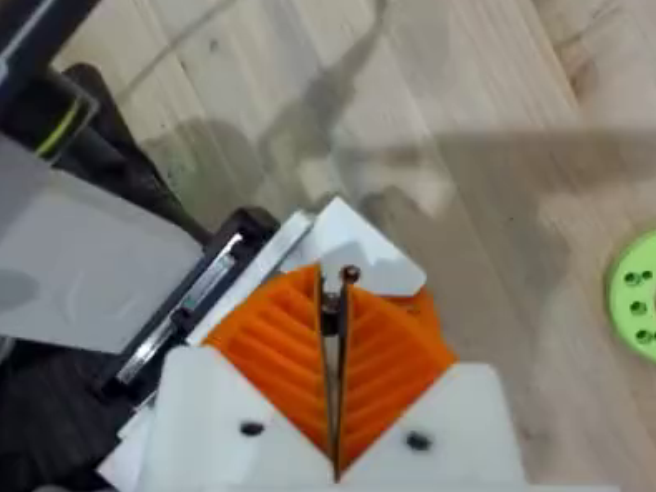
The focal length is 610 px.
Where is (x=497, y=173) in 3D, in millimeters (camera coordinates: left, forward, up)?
(-112, 402, 48)

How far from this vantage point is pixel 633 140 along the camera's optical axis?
15.11 inches

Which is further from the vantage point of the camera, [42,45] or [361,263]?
[361,263]

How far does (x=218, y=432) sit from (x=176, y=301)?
11.6 cm

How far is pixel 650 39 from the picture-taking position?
0.374 metres

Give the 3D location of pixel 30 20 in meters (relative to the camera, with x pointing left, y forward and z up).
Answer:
(0.062, 0.128, 0.047)

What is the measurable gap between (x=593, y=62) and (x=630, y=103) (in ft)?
0.114

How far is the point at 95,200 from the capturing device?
18.7cm

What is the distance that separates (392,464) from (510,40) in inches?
13.39

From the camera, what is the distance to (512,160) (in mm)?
399

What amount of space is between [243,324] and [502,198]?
0.278 metres

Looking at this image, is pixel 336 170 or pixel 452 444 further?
pixel 336 170

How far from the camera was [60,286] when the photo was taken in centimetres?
19.2

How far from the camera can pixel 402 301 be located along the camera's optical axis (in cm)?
25.7

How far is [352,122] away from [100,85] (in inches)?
7.37

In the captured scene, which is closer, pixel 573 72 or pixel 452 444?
pixel 452 444

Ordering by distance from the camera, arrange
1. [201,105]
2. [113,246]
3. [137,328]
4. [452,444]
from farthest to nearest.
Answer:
[201,105] → [137,328] → [113,246] → [452,444]

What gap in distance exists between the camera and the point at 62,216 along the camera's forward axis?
176 mm

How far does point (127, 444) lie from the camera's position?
264mm

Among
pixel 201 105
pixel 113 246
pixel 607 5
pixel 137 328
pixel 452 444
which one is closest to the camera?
pixel 452 444

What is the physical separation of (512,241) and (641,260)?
7.9 cm

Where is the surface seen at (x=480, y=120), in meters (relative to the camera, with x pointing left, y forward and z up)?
(-0.100, 0.399, 0.082)

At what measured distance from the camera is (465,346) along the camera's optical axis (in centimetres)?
42.4
